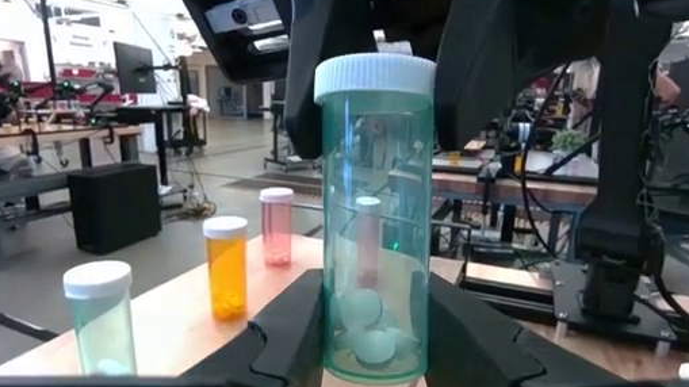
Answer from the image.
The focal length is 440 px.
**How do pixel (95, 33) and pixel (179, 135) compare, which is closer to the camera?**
pixel (95, 33)

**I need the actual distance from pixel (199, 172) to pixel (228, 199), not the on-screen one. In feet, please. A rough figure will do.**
3 ft

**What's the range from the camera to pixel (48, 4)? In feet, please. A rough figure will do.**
14 ft

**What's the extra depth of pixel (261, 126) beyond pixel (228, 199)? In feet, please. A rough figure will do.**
7 ft

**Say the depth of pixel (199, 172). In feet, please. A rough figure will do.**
17 ft

